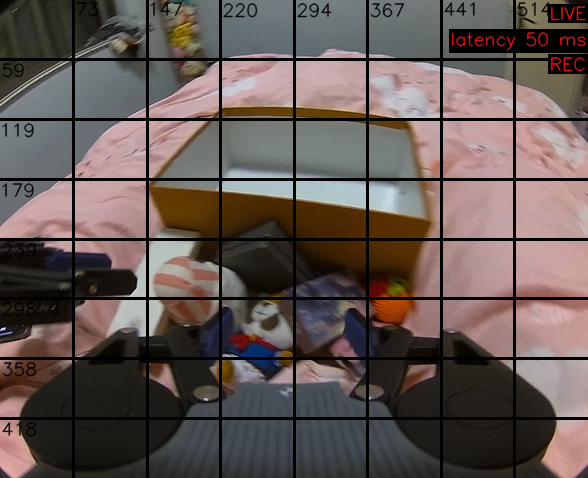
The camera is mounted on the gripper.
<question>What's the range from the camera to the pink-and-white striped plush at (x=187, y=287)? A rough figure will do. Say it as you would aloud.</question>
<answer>Two hundred forty-two millimetres</answer>
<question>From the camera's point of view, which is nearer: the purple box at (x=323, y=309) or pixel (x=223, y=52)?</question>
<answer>The purple box at (x=323, y=309)</answer>
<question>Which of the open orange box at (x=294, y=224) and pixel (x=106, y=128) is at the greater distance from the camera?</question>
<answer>Pixel (x=106, y=128)</answer>
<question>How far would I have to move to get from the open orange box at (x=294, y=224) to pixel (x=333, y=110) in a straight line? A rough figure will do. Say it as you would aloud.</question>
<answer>Two hundred twenty-two millimetres</answer>
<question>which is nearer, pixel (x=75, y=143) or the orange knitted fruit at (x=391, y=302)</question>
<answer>The orange knitted fruit at (x=391, y=302)</answer>
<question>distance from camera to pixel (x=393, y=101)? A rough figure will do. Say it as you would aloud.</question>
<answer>Five hundred sixty-seven millimetres</answer>
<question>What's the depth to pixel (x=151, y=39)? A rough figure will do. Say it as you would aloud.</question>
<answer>One thousand three hundred ninety-six millimetres</answer>
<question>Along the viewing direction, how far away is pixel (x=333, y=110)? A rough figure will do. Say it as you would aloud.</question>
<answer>Three hundred eighty-five millimetres</answer>
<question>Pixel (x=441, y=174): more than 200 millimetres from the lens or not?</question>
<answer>Yes</answer>
